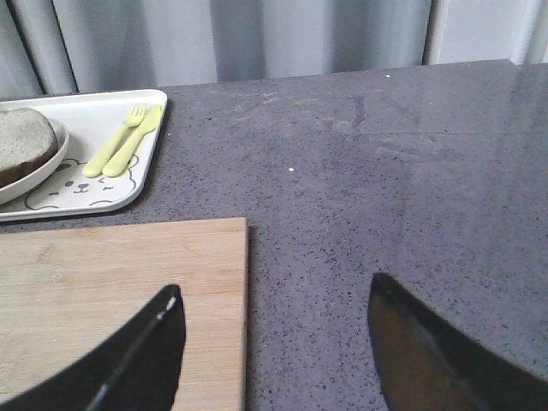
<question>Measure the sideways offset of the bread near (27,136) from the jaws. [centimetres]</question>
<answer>Around 26.8 centimetres to the left.</answer>
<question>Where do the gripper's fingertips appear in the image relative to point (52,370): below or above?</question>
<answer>The gripper's fingertips appear above point (52,370) in the image.</answer>
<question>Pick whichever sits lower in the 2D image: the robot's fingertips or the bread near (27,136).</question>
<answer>In the 2D image, the robot's fingertips appear lower than the bread near (27,136).</answer>
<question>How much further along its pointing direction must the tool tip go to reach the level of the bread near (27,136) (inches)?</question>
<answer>It's 13.9 inches.</answer>
